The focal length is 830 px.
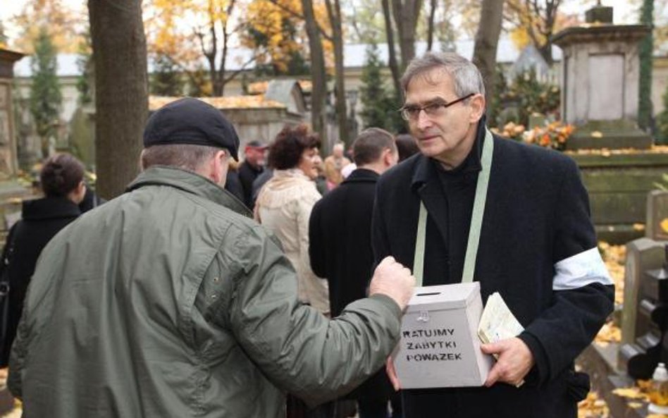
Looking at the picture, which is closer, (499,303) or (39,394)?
(39,394)

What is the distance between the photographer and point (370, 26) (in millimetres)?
66750

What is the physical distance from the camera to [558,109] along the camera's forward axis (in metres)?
19.6

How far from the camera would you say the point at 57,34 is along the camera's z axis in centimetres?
5109

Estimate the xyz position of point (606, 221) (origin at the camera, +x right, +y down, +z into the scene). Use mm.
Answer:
(4211, 196, 12781)

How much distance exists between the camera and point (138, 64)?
5652 millimetres

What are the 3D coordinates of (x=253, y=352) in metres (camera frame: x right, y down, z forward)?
(-0.21, 0.37, 2.13)

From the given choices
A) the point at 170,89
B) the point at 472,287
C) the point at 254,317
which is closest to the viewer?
the point at 254,317

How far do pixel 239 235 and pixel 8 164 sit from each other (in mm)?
9533

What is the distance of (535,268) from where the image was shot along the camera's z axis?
279 centimetres

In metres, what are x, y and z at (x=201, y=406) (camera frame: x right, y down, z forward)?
(-0.34, 0.50, 2.10)

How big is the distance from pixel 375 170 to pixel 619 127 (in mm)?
9158

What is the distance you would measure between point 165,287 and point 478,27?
25.3 ft

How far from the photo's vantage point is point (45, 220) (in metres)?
5.29

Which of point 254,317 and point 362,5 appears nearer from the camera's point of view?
point 254,317

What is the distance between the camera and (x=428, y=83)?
9.34 feet

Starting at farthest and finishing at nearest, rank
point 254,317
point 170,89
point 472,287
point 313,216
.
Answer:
1. point 170,89
2. point 313,216
3. point 472,287
4. point 254,317

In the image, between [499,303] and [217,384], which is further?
[499,303]

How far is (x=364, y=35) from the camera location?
66.2 meters

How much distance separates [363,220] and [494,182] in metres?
2.47

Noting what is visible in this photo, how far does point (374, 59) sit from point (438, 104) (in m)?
45.0

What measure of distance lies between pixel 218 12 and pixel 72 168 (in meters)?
15.3

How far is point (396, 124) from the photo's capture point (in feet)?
147
